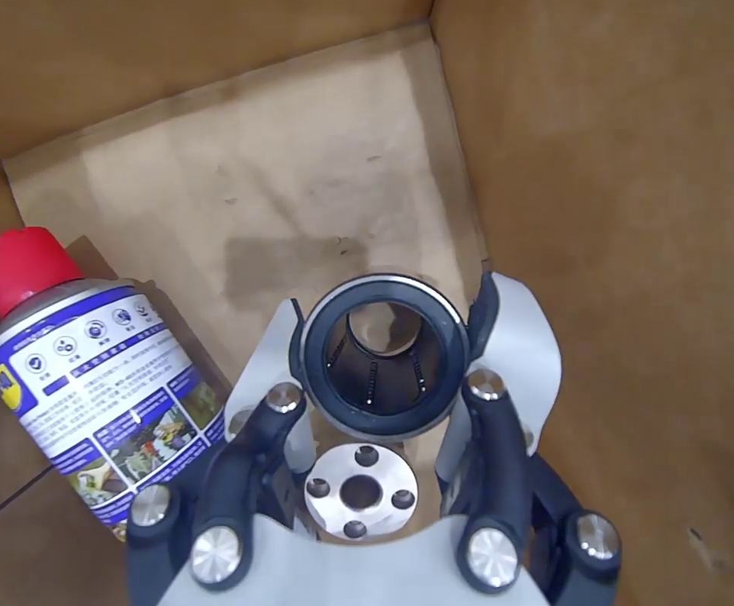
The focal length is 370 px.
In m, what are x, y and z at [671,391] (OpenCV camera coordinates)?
(0.072, 0.021, 0.082)

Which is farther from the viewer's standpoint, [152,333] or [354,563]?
[152,333]

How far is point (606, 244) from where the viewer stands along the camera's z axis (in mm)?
91

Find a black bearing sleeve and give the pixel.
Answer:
[384,364]

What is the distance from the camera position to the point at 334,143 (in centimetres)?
16.8

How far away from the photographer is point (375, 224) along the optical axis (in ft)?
0.573

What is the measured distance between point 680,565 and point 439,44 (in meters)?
0.206

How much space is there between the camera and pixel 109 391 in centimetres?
12.8

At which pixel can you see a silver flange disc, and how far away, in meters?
(360, 493), 0.176 meters

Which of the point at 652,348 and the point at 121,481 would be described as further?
the point at 121,481

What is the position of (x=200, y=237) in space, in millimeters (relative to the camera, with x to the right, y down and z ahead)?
(-82, -31, 176)

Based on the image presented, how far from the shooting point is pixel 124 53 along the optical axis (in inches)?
4.88

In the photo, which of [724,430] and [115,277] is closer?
[724,430]

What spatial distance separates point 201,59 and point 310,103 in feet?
0.152

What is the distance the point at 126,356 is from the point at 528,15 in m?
0.168

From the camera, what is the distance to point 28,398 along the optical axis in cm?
12.2

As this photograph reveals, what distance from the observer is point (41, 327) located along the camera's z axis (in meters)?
0.122

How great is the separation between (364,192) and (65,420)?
0.147 m

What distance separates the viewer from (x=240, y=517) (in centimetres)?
6.3
